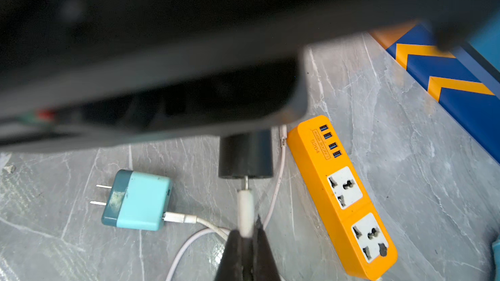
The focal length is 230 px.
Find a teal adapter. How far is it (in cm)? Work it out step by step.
Pixel: (138, 196)
Edges: (108, 196), (167, 206)
Apparent span = sqrt((167 - 108)**2 + (206 - 196)**2) = 60 px
Physical span ~ 4.6 cm
Distance = focal length * physical span / apparent span = 230 * 4.6 / 60 = 17.6 cm
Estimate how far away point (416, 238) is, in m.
0.286
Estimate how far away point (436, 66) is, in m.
0.416
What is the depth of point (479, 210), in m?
0.339
